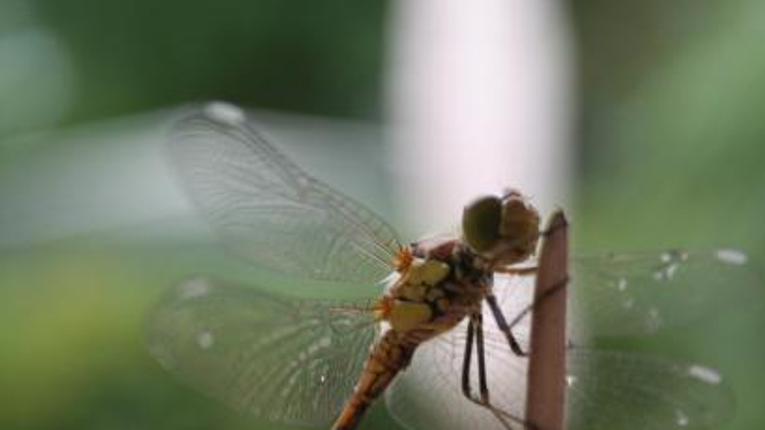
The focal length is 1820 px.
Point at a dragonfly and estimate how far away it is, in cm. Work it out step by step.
Position in the image: (418, 316)
Edges: (182, 283), (726, 384)
Size in the image = √((726 − 182)² + (384 − 283)²) = 553 px
Physical size ≈ 4.5 cm
Depth = focal length × physical size / size in the image = 1820 × 4.5 / 553 = 14.8 cm
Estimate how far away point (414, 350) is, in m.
0.147
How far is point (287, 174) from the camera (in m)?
0.152
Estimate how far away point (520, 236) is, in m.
0.131
